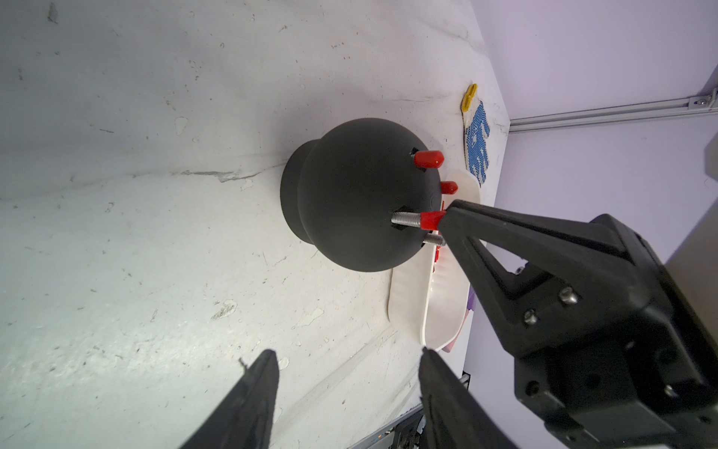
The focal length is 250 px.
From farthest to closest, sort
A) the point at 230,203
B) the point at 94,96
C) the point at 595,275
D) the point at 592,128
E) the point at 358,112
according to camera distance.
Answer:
1. the point at 592,128
2. the point at 358,112
3. the point at 230,203
4. the point at 94,96
5. the point at 595,275

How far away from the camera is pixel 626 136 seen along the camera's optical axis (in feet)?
2.077

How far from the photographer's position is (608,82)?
0.585 meters

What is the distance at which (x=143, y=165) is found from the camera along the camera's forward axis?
154mm

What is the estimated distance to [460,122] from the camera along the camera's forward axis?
1.619 feet

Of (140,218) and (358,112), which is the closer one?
(140,218)

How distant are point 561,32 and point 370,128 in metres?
0.600

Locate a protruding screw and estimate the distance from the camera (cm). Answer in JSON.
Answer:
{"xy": [407, 217], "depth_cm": 15.8}

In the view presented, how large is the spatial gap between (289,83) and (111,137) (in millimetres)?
130

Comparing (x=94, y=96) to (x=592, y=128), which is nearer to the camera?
(x=94, y=96)

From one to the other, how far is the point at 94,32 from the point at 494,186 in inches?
31.55

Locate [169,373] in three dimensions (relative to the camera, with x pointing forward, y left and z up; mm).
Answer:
(176, 128, -100)

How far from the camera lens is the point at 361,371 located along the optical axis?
34.3 cm

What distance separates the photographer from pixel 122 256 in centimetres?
15.1

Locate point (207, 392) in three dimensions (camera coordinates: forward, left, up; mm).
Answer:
(197, 114, -125)

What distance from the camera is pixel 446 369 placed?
81 millimetres

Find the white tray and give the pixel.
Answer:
(427, 303)

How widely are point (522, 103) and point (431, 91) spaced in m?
0.485

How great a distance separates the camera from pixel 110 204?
0.475 feet

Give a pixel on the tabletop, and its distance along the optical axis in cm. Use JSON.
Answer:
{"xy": [155, 233], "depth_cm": 16.2}
